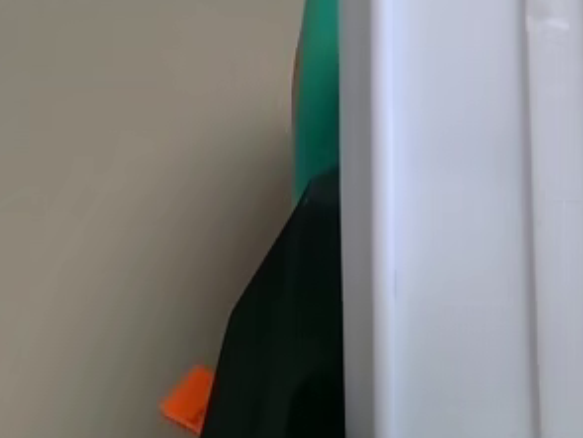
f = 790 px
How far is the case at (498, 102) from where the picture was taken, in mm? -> about 72 millimeters
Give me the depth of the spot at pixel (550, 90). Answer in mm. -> about 71 millimeters
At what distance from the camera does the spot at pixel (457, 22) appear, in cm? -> about 7.2 centimeters
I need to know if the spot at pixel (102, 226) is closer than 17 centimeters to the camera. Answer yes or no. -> no
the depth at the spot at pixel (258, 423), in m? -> about 0.077 meters
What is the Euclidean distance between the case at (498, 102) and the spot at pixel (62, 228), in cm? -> about 33.6 centimeters
